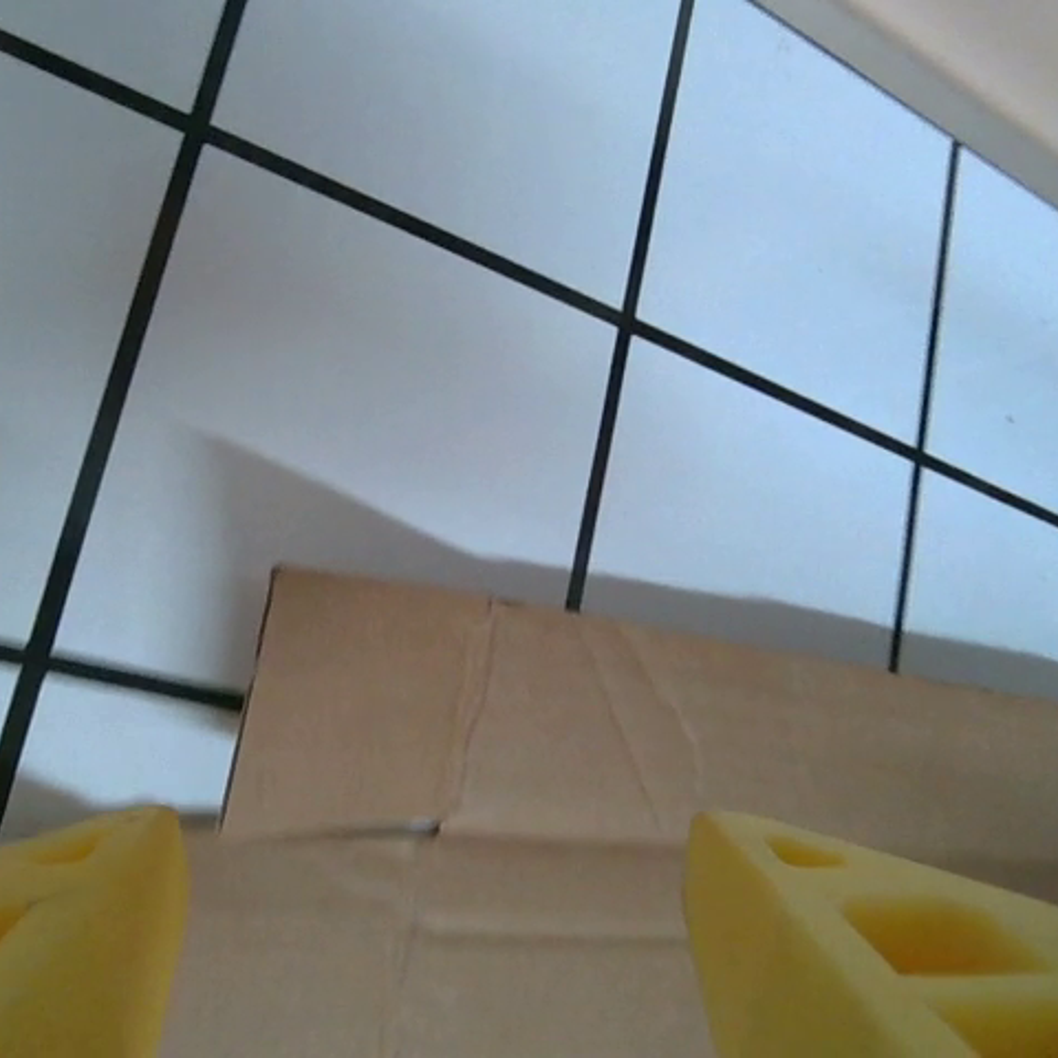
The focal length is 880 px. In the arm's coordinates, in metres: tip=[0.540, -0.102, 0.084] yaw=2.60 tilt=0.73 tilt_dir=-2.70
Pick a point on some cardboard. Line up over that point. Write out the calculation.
Cardboard: pixel (437, 871)
Going straight down, the gripper lands at: (259, 768)
Offset right in the image: about 0.035 m
Offset up in the image: about -0.022 m
Image right, in the arm's axes = (cos(yaw), sin(yaw)) = (cos(2.60), sin(2.60)) = (-0.857, 0.516)
Image up, in the arm's axes = (-sin(yaw), cos(yaw)) = (-0.516, -0.857)
Move = offset right * image right + offset up * image up = 0.035 * (-0.857, 0.516) + (-0.022) * (-0.516, -0.857) = (-0.019, 0.037) m
Target = tip + move = (0.540, -0.102) + (-0.019, 0.037) = (0.521, -0.065) m
Length of the move = sqrt((-0.019)^2 + 0.037^2) = 0.042 m
Lined up to begin with (within 0.02 m)? 0.042 >= 0.02, so no
